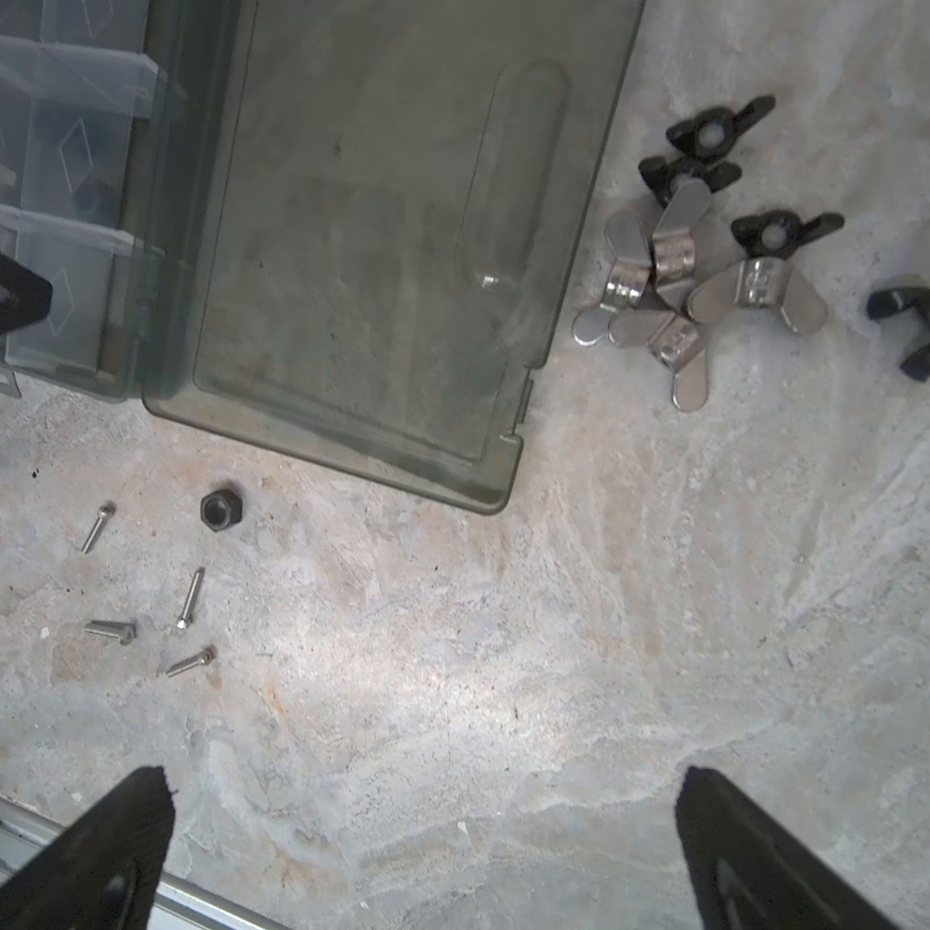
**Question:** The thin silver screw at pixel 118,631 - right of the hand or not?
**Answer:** no

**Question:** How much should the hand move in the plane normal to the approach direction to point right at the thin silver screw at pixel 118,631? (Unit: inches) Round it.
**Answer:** Shift 8 in to the left and 6 in down.

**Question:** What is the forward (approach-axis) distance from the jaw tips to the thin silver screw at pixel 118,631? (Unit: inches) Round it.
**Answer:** 8 in more.

